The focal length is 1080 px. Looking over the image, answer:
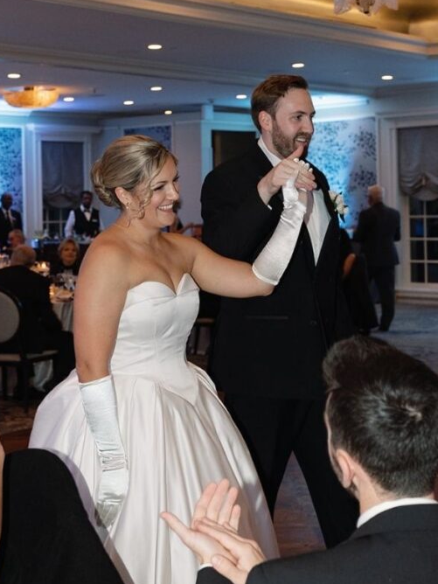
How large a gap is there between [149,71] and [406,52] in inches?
115

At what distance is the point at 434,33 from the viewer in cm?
1260

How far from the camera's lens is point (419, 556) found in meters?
1.46

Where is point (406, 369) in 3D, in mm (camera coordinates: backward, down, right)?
(-1557, 111, 269)

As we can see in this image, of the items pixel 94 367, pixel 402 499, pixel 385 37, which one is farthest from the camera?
pixel 385 37

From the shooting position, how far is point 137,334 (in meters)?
2.96

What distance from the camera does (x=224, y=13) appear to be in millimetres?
9584

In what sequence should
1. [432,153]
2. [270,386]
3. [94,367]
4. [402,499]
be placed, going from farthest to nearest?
[432,153] > [270,386] > [94,367] > [402,499]

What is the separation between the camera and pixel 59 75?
1288 centimetres

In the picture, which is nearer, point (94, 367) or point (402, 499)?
point (402, 499)

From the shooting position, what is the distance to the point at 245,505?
3.03 m

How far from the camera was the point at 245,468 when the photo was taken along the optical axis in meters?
3.13

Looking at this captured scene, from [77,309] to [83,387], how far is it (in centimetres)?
21

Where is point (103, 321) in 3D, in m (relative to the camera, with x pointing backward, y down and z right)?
(-2.86, 0.08, -0.31)

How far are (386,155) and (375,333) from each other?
4.55 metres

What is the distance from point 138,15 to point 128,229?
639 cm

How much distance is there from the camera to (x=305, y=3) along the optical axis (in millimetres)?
10694

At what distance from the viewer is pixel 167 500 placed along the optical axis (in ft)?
9.46

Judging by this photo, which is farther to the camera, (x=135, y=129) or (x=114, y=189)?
(x=135, y=129)

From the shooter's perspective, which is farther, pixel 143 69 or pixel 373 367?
pixel 143 69

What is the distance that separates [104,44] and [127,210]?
26.2 feet

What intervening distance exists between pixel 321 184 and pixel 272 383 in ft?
2.16

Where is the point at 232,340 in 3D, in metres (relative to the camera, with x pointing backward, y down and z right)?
(-3.43, 0.15, 0.04)
